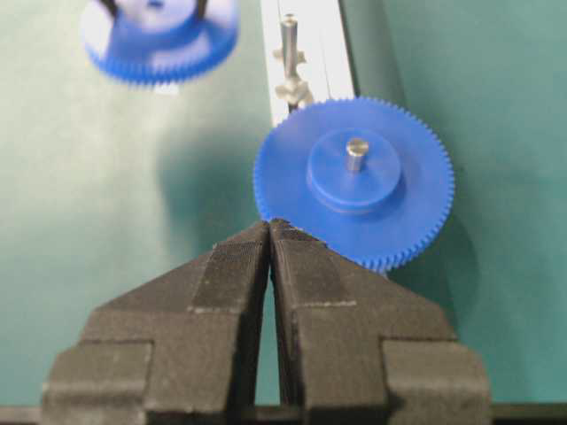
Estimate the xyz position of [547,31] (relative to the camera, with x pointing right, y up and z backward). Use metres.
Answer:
(0.211, 0.150, -0.454)

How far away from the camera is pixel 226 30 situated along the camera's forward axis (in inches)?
11.60

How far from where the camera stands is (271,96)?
1.396 feet

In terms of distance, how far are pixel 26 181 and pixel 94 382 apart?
14.29 inches

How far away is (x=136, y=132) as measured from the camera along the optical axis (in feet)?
1.36

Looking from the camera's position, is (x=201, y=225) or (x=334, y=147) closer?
(x=334, y=147)

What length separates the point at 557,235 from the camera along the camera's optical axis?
0.37 m

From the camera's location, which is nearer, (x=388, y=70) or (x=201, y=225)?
(x=201, y=225)

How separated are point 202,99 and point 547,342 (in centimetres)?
28.4

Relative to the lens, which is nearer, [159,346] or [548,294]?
[159,346]

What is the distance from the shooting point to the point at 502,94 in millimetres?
426

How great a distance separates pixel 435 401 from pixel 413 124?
30.2 centimetres

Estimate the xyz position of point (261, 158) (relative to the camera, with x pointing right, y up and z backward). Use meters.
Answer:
(-0.011, 0.037, -0.343)

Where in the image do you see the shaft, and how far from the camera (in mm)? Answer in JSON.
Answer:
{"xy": [288, 34], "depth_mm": 359}

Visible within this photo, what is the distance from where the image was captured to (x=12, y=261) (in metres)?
0.37

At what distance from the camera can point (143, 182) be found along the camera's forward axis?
396 mm

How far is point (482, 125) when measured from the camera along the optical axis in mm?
414

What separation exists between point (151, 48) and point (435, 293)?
219 millimetres
